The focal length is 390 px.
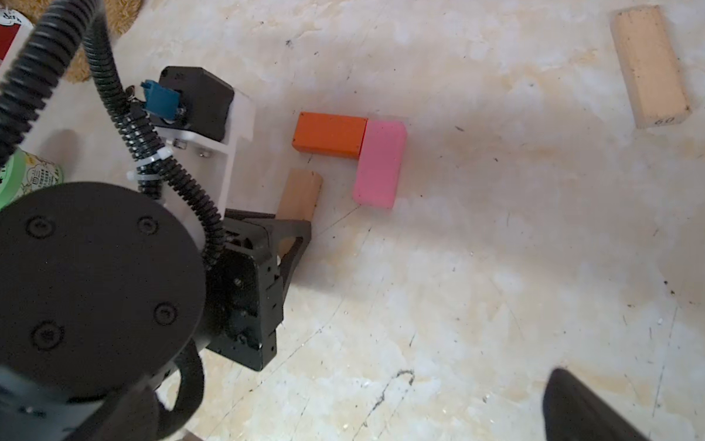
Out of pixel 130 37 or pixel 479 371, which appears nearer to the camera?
pixel 479 371

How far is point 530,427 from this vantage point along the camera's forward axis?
9.60 inches

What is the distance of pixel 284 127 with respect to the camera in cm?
34.1

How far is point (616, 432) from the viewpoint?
76mm

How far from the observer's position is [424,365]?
26.8 centimetres

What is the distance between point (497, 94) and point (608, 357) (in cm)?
17.2

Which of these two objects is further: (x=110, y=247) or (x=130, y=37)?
(x=130, y=37)

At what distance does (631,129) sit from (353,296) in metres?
0.212

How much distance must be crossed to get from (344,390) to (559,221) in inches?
6.91

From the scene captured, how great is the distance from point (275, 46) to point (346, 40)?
0.072 meters

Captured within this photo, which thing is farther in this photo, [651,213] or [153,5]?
[153,5]

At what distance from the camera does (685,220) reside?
0.240 m

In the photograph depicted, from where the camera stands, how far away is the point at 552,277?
25.5cm

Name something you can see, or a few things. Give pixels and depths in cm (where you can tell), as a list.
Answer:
- green cylinder (22,182)
- loose tan block (649,73): 24.7 cm

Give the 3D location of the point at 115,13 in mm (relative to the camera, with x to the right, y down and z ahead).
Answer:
(-269, -219, 417)

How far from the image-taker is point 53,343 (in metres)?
0.096

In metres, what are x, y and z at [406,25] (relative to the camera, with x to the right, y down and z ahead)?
(0.046, -0.157, 0.325)

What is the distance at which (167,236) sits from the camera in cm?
12.3
